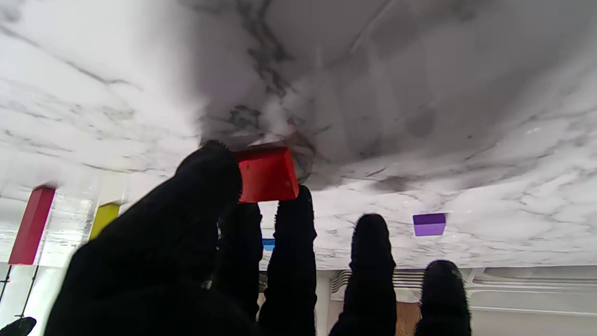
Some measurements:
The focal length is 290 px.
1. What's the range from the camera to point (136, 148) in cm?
about 11.2 centimeters
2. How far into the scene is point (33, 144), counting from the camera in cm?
about 10.9 centimeters
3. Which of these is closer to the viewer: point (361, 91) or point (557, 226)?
point (361, 91)
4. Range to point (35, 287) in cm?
about 334.1 centimeters
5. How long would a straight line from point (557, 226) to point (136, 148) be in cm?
about 28.4 centimeters
